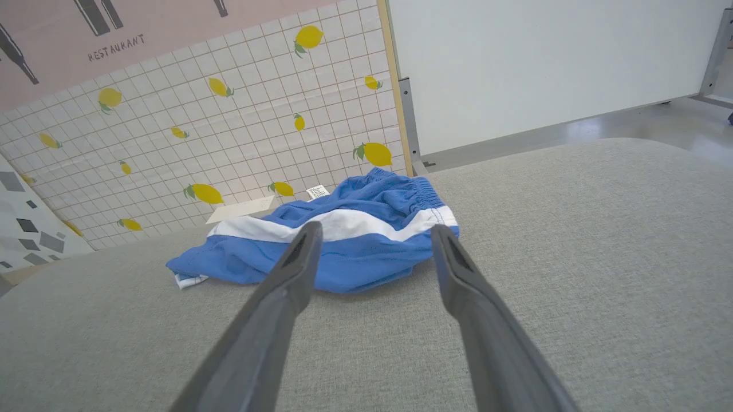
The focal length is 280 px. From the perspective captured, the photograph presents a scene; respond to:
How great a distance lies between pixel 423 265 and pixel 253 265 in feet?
0.52

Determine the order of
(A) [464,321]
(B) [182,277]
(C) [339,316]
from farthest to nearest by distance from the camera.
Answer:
1. (B) [182,277]
2. (C) [339,316]
3. (A) [464,321]

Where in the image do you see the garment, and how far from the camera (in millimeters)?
[343,240], 248 millimeters

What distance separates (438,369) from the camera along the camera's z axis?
0.585 feet

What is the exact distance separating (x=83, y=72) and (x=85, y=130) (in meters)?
0.18

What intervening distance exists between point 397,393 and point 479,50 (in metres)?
1.02

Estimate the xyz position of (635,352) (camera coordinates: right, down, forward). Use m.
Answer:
(0.158, 0.087, 0.159)

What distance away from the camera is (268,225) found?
0.28 meters

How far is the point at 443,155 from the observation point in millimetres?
1103

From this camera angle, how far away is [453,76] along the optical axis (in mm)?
950

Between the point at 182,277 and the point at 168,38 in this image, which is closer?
the point at 182,277

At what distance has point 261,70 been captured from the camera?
29.69 inches

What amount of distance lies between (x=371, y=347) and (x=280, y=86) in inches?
29.87

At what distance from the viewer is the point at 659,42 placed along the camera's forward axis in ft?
2.97

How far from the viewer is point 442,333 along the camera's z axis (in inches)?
7.73

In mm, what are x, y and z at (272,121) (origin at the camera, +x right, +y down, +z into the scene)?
(-274, -247, 828)

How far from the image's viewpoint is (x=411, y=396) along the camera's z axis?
170 millimetres

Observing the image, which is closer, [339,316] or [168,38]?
[339,316]
